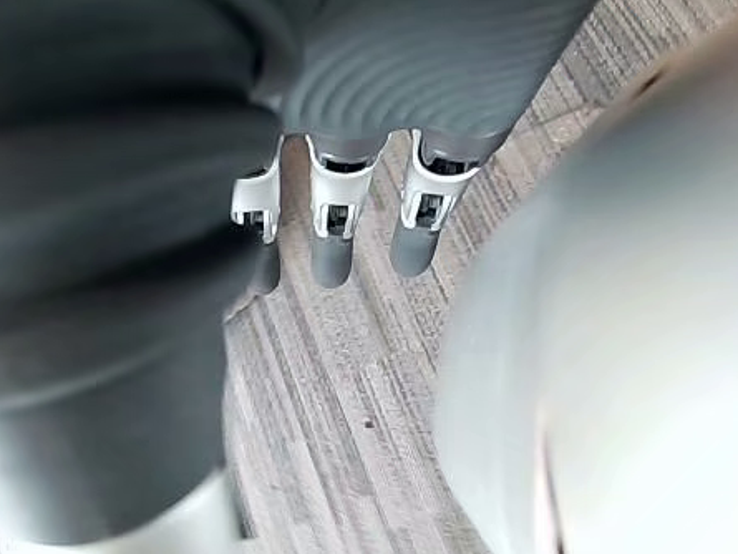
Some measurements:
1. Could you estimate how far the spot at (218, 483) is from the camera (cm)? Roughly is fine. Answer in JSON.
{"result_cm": 7}
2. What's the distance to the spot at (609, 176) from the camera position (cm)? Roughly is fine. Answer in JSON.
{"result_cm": 14}
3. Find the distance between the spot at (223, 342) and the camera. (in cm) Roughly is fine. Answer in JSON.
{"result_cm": 7}
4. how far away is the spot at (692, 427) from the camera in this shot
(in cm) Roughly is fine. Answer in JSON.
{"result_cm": 11}
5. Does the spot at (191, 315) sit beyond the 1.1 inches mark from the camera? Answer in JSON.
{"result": true}
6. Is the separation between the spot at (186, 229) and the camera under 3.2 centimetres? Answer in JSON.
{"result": false}
